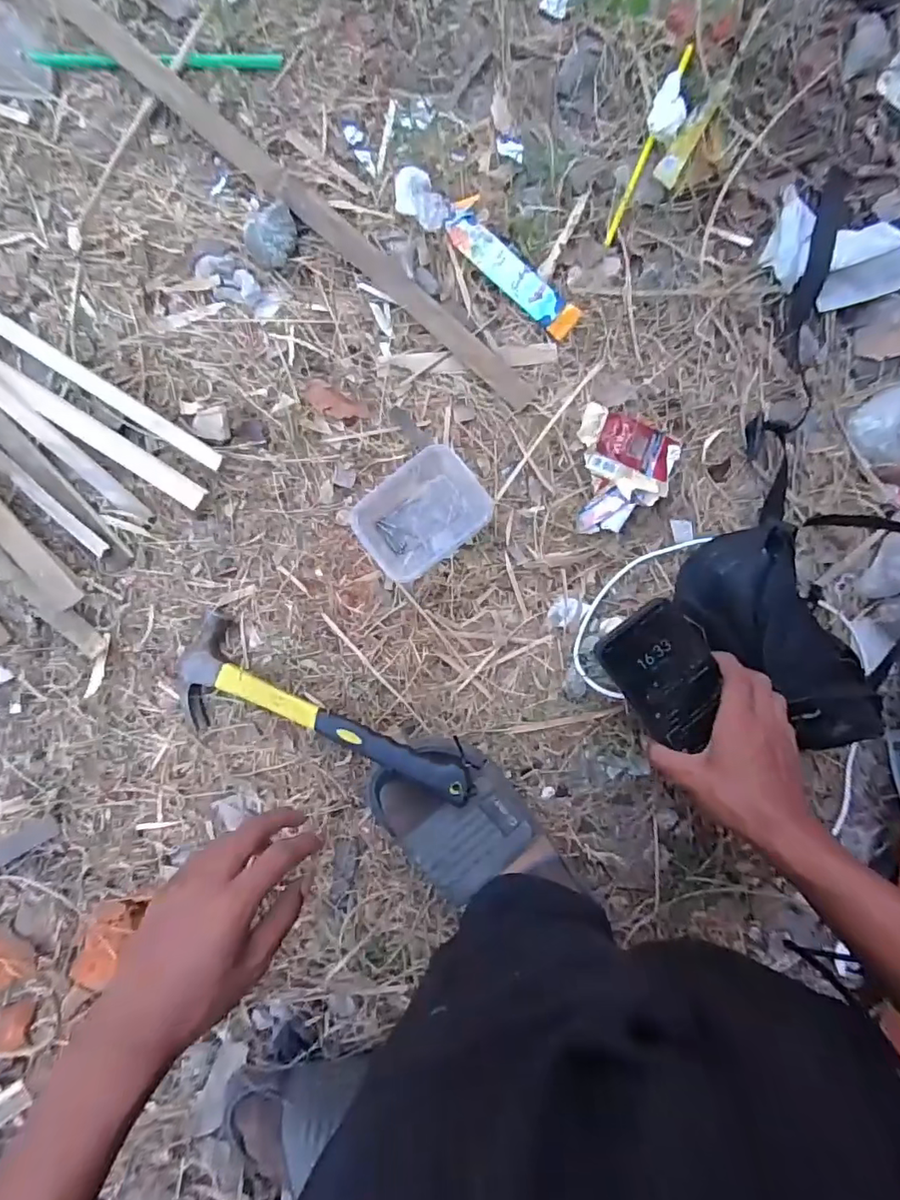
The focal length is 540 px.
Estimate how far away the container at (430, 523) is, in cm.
48.1
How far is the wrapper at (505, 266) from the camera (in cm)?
50.6
